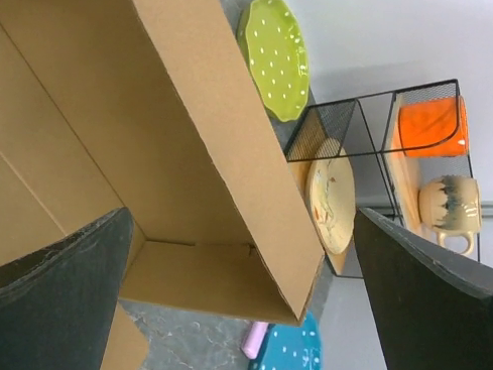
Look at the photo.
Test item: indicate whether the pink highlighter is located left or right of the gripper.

Right.

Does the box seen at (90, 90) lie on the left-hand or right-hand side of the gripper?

Left.

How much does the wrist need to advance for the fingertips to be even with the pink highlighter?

7.4 cm.

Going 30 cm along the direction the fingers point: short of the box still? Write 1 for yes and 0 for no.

0

